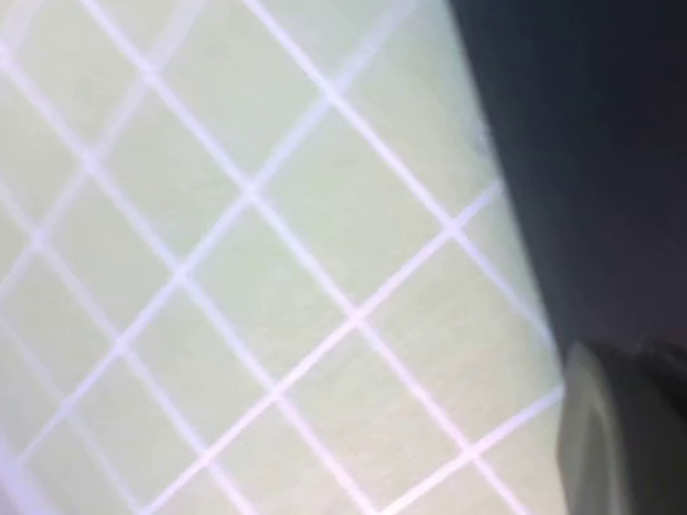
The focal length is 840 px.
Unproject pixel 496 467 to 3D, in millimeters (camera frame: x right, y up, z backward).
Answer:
(43, -59, -237)

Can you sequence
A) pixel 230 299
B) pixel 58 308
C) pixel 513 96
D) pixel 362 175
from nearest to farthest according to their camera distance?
pixel 513 96, pixel 362 175, pixel 230 299, pixel 58 308

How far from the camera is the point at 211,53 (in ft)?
0.84

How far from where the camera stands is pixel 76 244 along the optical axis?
0.30 meters

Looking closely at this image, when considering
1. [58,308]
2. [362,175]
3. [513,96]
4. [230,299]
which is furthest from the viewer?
[58,308]

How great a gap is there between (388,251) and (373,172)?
2.3 centimetres

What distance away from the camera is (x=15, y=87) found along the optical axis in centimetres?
29.8

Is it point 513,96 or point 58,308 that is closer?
point 513,96

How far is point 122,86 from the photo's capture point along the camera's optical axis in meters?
0.28

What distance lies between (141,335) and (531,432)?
13.9 centimetres

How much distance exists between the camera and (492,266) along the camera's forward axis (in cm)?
22.5

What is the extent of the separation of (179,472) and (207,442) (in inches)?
0.76

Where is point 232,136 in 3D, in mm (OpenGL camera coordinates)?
(-35, 38, -259)

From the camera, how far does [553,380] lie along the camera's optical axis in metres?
0.22

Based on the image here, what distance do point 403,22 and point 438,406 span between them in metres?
0.11

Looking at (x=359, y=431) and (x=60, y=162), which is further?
(x=60, y=162)

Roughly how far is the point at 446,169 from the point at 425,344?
50 millimetres

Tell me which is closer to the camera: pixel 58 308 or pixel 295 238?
pixel 295 238

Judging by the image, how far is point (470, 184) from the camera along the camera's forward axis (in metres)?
0.22

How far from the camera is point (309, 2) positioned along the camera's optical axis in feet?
0.78

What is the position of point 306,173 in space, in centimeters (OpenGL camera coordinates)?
(-1.1, 2.5, -24.9)

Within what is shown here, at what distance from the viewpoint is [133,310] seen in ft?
0.97

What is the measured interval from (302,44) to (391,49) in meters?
0.03
